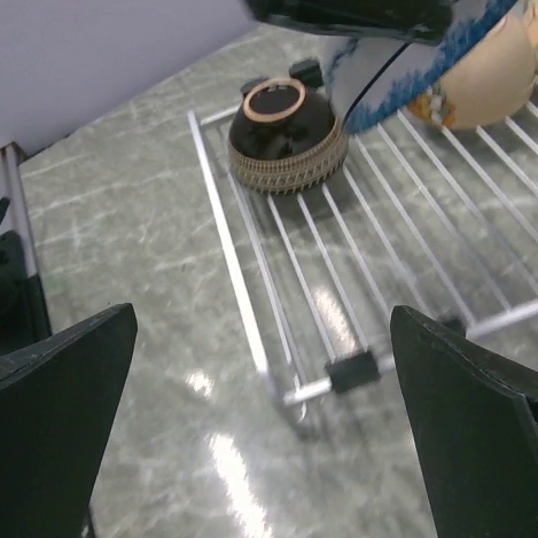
**Which side edge of the frame is the dish rack @ [492, 227] farthest from: right or left?
A) left
B) right**
A

**To push the tan bowl @ [490, 84] off the nearer of the photo's left and right edges, which side of it do I poke, right or left?
A) left
B) right**
A

